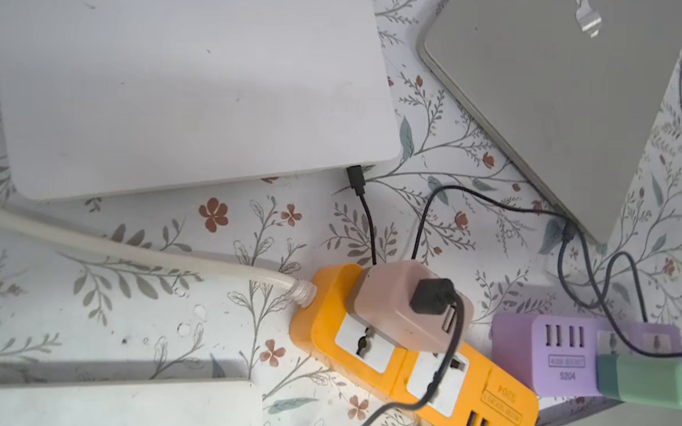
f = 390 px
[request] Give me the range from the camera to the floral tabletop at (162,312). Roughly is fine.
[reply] Around 18 centimetres.
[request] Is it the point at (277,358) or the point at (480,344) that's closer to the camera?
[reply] The point at (277,358) is closest.
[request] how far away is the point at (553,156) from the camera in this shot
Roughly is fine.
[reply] It's roughly 31 centimetres from the lens.
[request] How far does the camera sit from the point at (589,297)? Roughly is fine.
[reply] Approximately 31 centimetres.
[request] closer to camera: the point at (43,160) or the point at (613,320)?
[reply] The point at (43,160).
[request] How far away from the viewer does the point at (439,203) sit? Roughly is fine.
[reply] Estimated at 26 centimetres.
